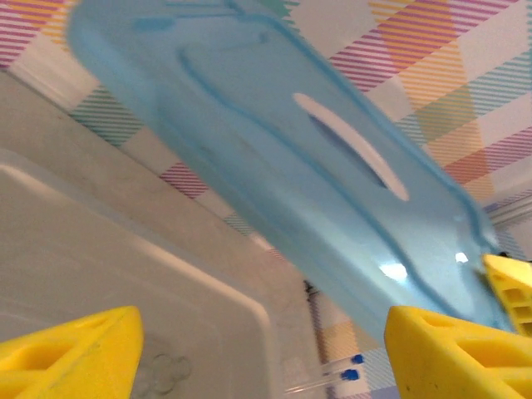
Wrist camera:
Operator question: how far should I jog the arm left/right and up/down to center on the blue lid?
8 millimetres right, 25 millimetres up
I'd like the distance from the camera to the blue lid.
193 millimetres
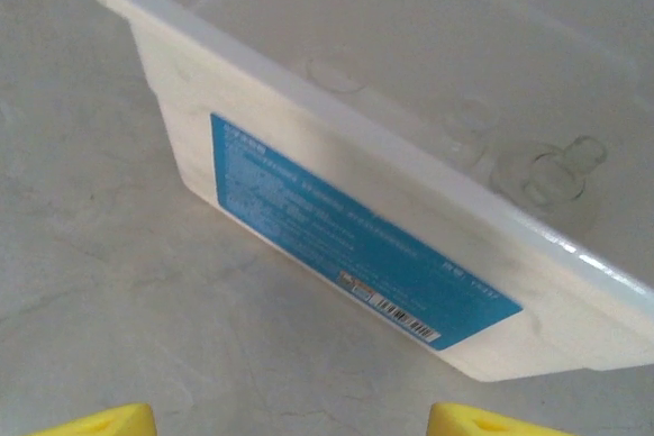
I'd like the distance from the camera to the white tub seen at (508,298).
200 millimetres
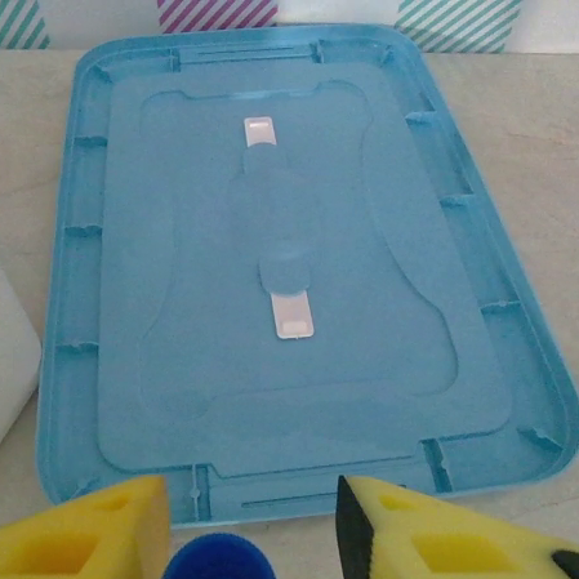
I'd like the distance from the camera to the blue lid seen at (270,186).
308 millimetres
